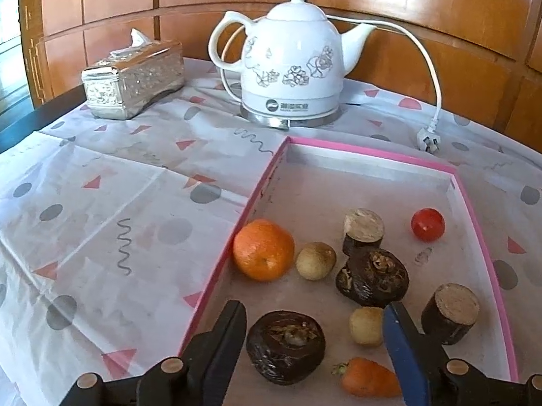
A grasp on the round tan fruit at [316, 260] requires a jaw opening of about 0.9 inches.
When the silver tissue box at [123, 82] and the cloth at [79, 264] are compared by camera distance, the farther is the silver tissue box.
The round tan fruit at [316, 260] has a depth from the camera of 7.7 inches.
